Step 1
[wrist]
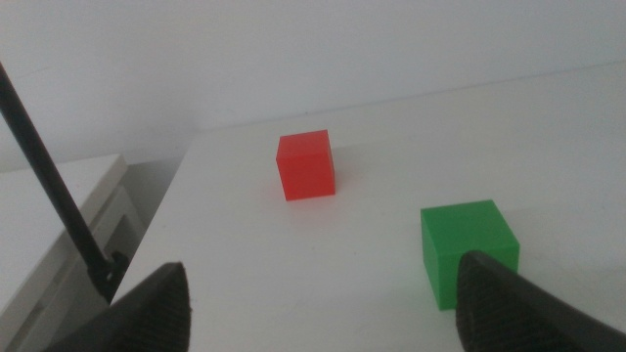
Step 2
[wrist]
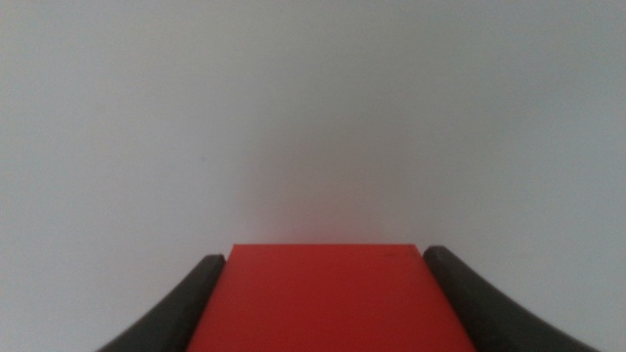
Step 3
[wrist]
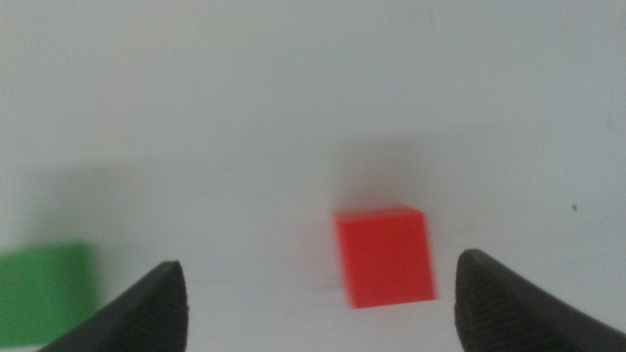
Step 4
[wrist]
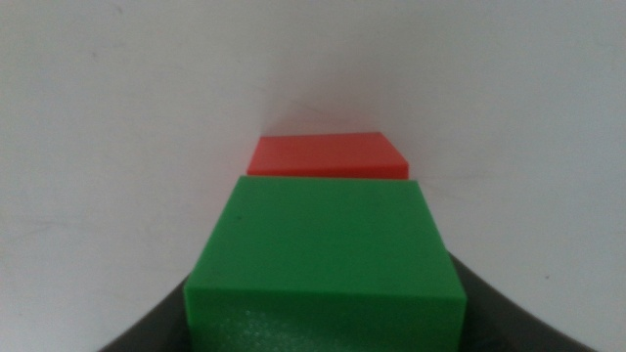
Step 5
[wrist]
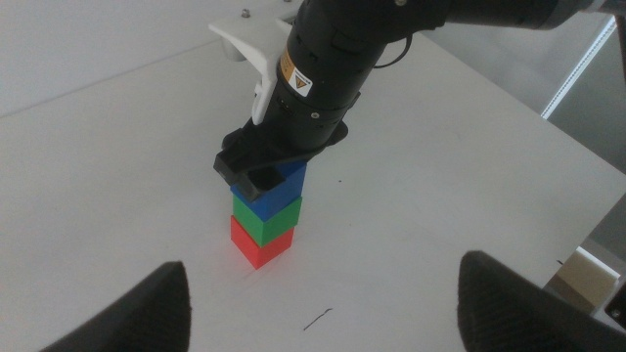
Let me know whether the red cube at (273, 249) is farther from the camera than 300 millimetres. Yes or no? Yes.
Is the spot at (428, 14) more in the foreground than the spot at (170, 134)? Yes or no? Yes.
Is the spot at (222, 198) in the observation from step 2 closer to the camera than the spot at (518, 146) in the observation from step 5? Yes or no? Yes.
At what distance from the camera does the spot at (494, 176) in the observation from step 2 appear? Roughly 144 millimetres.
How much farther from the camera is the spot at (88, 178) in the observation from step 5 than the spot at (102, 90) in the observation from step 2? 430 millimetres.
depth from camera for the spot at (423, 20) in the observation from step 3 Roughly 288 millimetres.
